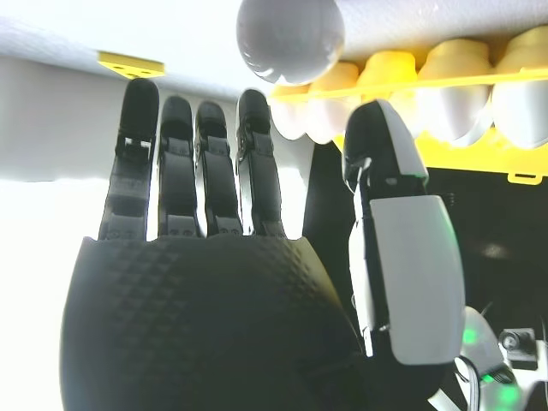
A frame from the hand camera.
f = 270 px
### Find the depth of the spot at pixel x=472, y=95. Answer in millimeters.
approx. 145 mm

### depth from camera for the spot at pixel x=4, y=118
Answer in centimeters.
approx. 24.1 cm

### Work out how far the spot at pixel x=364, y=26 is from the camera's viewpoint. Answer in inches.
approx. 5.7 in

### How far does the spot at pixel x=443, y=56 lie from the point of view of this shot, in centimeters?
approx. 14.6 cm

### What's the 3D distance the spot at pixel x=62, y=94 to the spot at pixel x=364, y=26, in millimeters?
approx. 289 mm

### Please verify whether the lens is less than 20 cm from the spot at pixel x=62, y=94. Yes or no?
no

